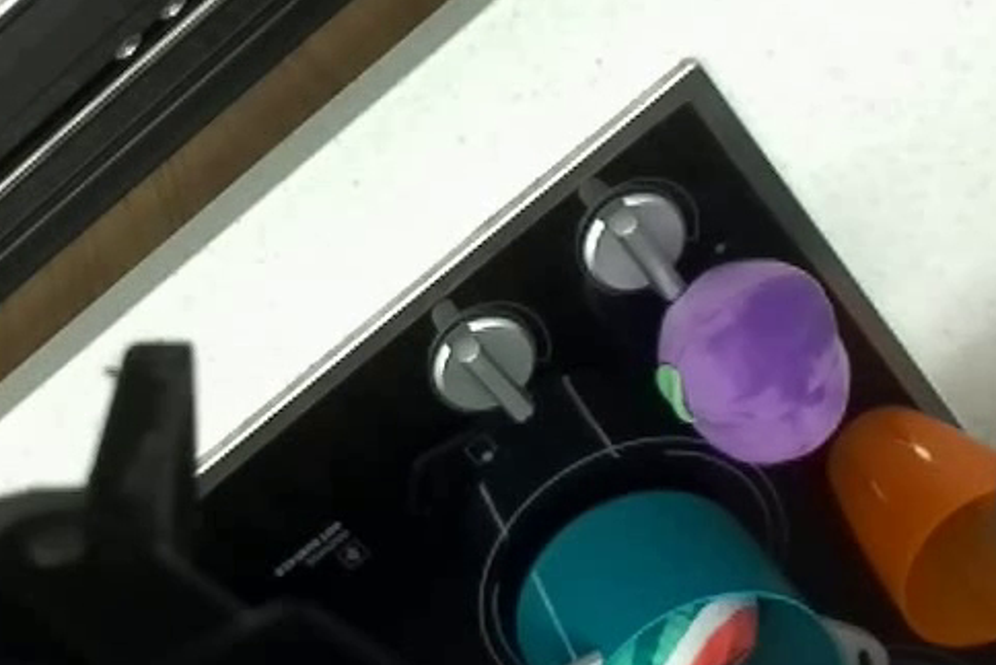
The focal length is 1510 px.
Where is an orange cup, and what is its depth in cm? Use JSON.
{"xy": [916, 472], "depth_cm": 58.0}
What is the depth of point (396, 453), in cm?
59.8
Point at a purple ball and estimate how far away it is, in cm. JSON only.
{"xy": [752, 348], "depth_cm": 53.8}
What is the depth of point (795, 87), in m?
0.564
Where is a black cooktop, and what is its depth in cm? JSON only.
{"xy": [367, 488], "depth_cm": 60.2}
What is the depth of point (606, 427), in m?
0.607
